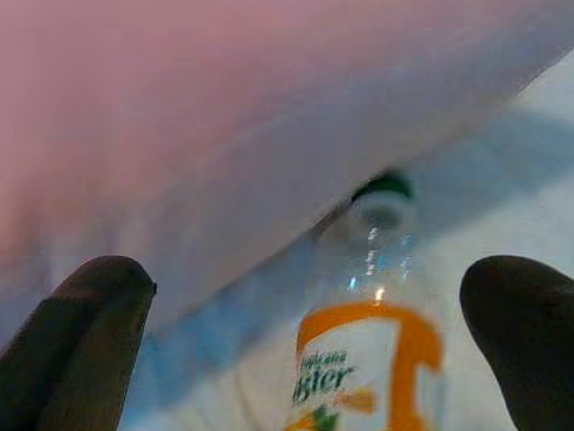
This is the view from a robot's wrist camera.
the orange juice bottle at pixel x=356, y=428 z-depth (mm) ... 142
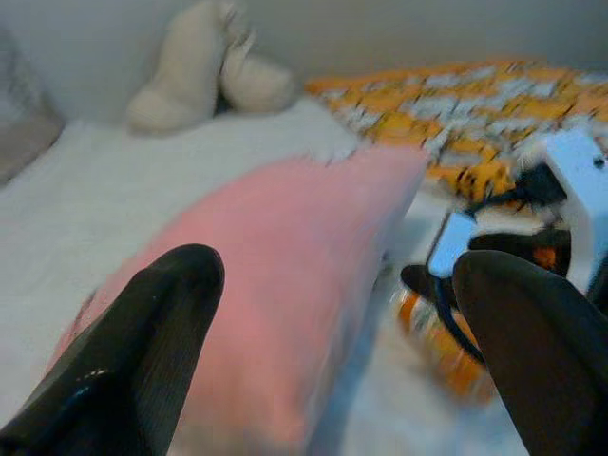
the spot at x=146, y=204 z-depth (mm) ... 686
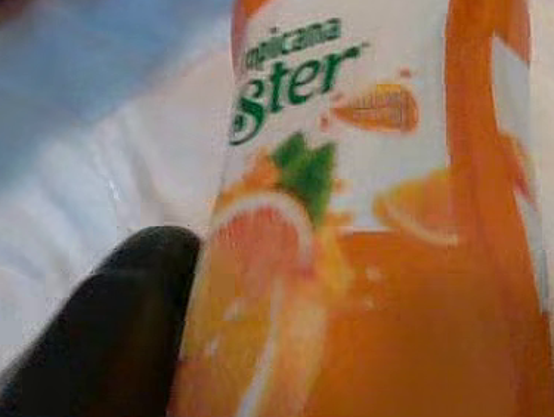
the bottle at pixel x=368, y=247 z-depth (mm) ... 70
